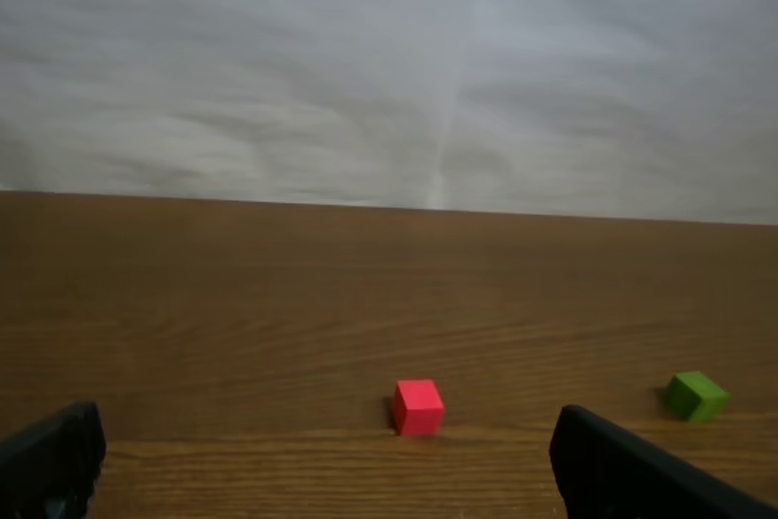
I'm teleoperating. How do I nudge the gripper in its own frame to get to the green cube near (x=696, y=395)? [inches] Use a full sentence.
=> The hand-frame displacement from the fingertips to the green cube near (x=696, y=395) is 10.7 inches to the right, 6.9 inches down and 8.5 inches forward.
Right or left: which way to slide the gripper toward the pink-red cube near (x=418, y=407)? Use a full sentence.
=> With respect to the fingers, the pink-red cube near (x=418, y=407) is located on the right.
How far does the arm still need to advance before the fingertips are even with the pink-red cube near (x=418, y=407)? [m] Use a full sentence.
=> Measured along the approach axis, the fingertips are short of the pink-red cube near (x=418, y=407) by 0.168 metres.
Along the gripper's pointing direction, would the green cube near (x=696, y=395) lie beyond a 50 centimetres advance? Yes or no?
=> no
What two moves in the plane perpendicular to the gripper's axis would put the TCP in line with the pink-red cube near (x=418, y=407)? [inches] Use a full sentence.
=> To line the gripper up with the pink-red cube near (x=418, y=407) in its own frame, it should move 2.1 inches to the right and 6.0 inches down.
